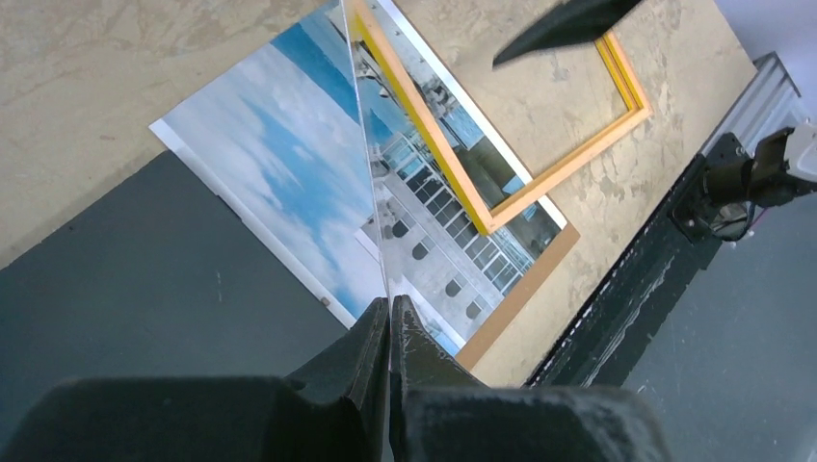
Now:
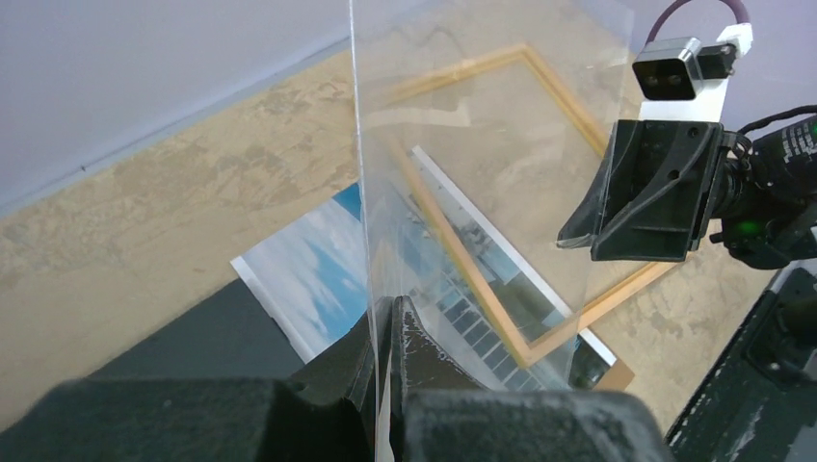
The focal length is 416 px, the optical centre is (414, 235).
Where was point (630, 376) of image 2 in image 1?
[576, 237]
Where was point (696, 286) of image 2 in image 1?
[642, 150]
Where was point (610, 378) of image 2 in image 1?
[559, 240]
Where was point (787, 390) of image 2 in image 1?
[694, 242]
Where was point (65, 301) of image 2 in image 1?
out of view
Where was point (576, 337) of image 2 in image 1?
[534, 203]
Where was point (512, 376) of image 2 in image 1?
[472, 243]
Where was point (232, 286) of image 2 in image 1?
[160, 159]
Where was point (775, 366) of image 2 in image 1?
[691, 222]
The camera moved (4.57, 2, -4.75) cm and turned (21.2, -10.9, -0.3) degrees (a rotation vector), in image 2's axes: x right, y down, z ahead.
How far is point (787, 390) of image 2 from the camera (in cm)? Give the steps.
Same point in image 1: (694, 242)
Lens distortion: small
Without the rotation = (694, 242) rotated by (-21.2, 10.9, 0.3) degrees = (862, 424)
Disparity in x = 862 - 787 = 75 px
Pixels from centre = 862 - 414 = 448 px
Depth = (focal length × move right - pixels from centre × move ahead) / disparity = (416 × 4.57 - 448 × (-4.75)) / 75 = (1901.12 - (-2128)) / 75 = 4029.12 / 75 = 53.7 cm
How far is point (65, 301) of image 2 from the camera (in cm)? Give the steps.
Same point in image 1: out of view, so can't triangulate
Depth by eye ≈ 44.8 cm
